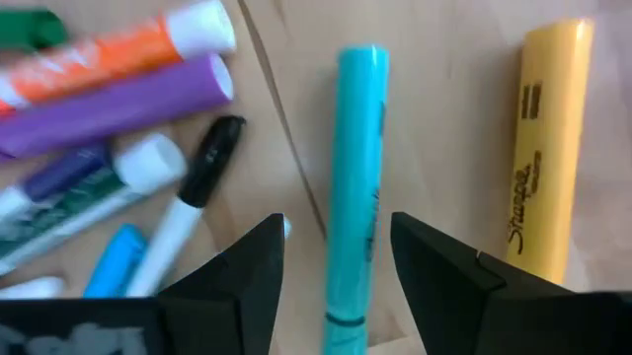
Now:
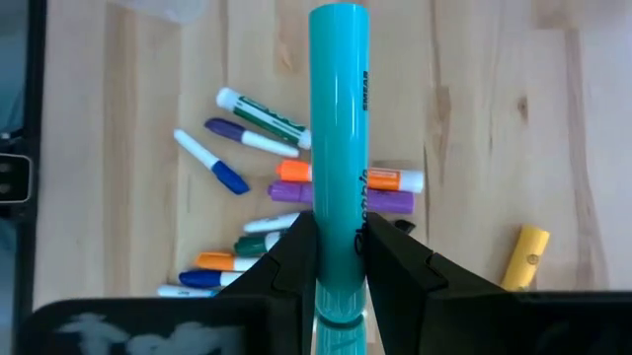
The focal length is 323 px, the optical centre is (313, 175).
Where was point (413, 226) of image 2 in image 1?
[239, 122]
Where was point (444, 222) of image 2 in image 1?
[313, 94]
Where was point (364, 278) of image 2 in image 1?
on the gripper
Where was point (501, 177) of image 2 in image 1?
out of view
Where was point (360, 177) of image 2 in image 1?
moved
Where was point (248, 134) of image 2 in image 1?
out of view
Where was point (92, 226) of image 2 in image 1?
out of view
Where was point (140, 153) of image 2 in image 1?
out of view
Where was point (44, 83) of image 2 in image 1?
out of view
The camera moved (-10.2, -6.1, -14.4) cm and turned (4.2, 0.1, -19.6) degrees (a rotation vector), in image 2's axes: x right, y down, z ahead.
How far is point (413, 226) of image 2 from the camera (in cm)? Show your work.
In image 1: (239, 122)
Lens distortion: small
Corrected for the turn = (239, 122) rotated by (-4.2, -0.1, 19.6) degrees = (257, 124)
Parallax in x = 257 - 413 = -156 px
Pixels from centre = 257 - 313 = -56 px
Depth = (focal length * move right - pixels from centre * move ahead) / parallax = (323 * (-10.2) - (-56) * (-14.4)) / (-156) = (-3294.6 - 806.4) / (-156) = -4101 / (-156) = 26.3 cm
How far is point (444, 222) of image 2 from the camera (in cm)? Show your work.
In image 1: (313, 94)
Lens distortion: small
Corrected for the turn = (313, 94) rotated by (-4.2, -0.1, 19.6) degrees = (335, 123)
Parallax in x = 335 - 444 = -109 px
Pixels from centre = 335 - 313 = 22 px
Depth = (focal length * move right - pixels from centre * move ahead) / parallax = (323 * (-10.2) - 22 * (-14.4)) / (-109) = (-3294.6 - (-316.8)) / (-109) = -2977.8 / (-109) = 27.3 cm
